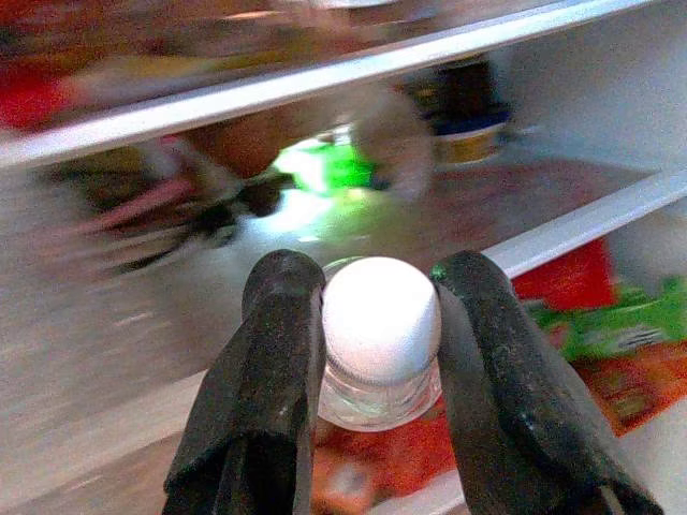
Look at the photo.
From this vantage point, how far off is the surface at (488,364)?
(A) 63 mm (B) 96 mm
A
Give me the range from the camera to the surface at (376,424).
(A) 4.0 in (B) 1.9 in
A
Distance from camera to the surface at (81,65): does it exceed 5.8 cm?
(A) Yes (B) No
A
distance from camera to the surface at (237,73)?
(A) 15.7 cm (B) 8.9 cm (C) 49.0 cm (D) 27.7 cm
A
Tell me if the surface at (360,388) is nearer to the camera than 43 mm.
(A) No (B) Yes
A
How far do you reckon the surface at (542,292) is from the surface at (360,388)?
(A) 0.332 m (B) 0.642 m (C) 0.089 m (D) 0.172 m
A
